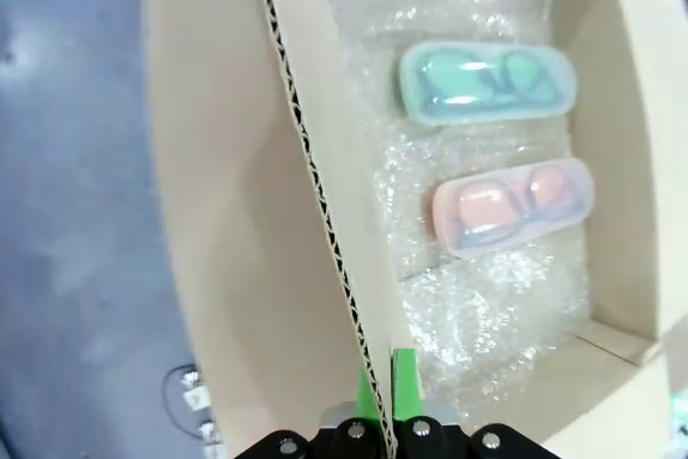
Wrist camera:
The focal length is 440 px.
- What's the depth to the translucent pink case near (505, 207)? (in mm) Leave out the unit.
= 340
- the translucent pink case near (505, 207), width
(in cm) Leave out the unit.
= 6.2
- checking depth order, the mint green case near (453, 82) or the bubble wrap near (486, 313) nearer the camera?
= mint green case
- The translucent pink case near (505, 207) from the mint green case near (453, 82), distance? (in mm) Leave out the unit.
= 108
